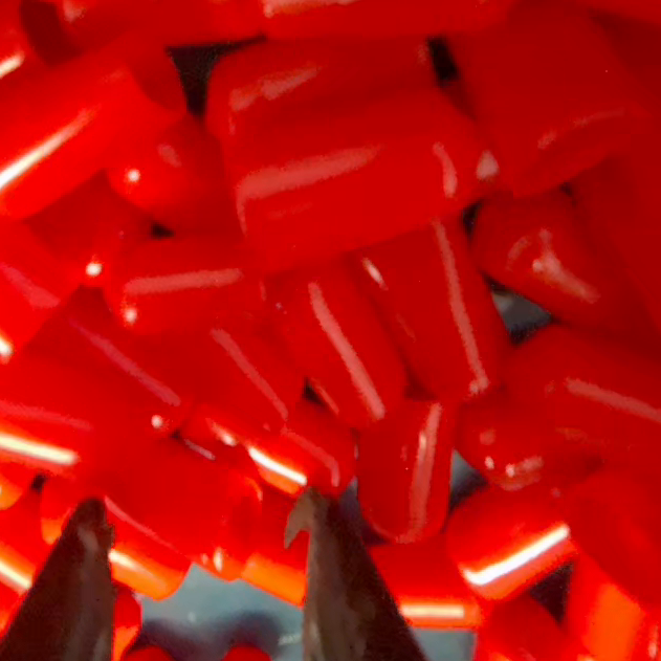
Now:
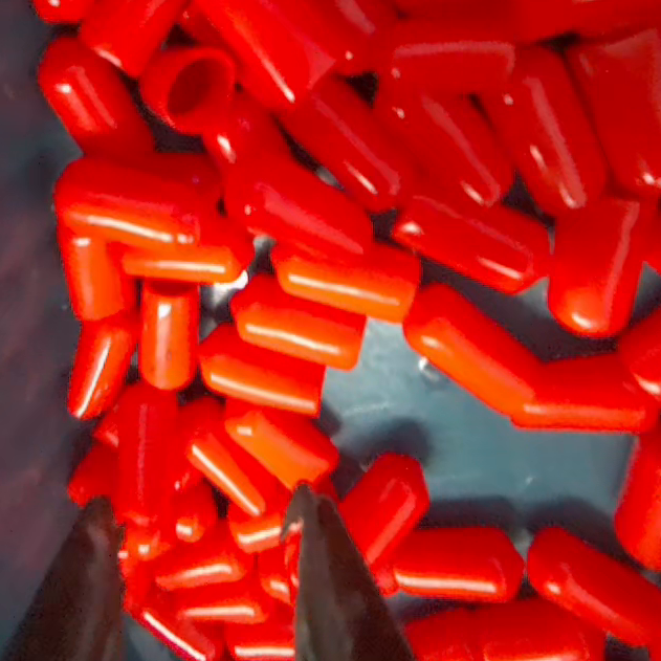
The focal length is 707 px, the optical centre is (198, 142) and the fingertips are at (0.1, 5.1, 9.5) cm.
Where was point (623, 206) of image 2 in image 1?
[425, 409]
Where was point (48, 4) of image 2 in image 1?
out of view
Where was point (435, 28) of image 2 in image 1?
[174, 254]
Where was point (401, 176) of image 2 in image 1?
[179, 397]
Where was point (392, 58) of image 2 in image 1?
[124, 294]
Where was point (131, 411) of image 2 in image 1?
out of view
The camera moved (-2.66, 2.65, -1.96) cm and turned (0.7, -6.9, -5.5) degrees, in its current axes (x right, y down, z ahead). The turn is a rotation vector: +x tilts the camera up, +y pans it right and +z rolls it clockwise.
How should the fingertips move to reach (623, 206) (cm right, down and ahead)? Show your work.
In image 1: (425, 409)
Lens distortion: small
Without the rotation = (425, 409) rotated by (-0.7, 6.9, 5.5) degrees = (495, 457)
Parallax in y = 457 − 206 = 251 px
Pixels from centre = 457 − 142 = 315 px
Depth = (focal length × move down − pixels from centre × move ahead) ÷ parallax = (707 × 2.65 − 315 × (-1.96)) ÷ 251 = (1873.55 − (-617.4)) ÷ 251 = 2490.95 ÷ 251 = 9.9 cm
Right of the camera = (x − centre x) × depth ÷ focal length = (623 − 198) × 9.9 ÷ 707 = 6.0 cm
Down from the camera = (y − centre y) × depth ÷ focal length = (206 − 142) × 9.9 ÷ 707 = 0.9 cm
From the fingertips = (right, down, depth) − fingertips = (6.0, 0.9, 9.9) − (0.1, 5.1, 9.5) = (5.9, -4.2, 0.4) cm
Would closing now pinch that exact spot? no
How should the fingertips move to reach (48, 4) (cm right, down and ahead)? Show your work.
In image 1: out of view, so can't triangulate
Depth by eye ≈ 11.0 cm
Right of the camera ≈ -2.3 cm
Down from the camera ≈ -2.0 cm
From the fingertips = (right, down, depth) − fingertips = (-2.3, -2.0, 11.0) − (0.1, 5.1, 9.5) = (-2.4, -7.1, 1.5) cm
Would closing now pinch that exact spot? no
